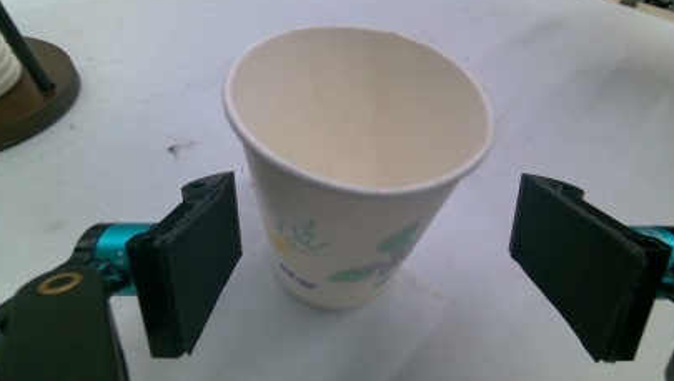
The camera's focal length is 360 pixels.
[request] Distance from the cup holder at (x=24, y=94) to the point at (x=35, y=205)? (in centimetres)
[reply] 7.2 centimetres
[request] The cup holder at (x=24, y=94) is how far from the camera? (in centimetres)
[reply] 18.9 centimetres
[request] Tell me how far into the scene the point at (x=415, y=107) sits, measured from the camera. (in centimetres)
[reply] 12.2 centimetres
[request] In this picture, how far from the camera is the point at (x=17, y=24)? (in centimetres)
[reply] 25.6 centimetres
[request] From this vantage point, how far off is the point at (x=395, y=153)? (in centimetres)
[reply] 13.4 centimetres
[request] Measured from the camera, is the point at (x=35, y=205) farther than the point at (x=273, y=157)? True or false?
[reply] true
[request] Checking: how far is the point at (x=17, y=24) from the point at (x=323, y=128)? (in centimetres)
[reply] 26.9 centimetres
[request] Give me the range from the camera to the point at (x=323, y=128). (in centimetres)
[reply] 13.3 centimetres
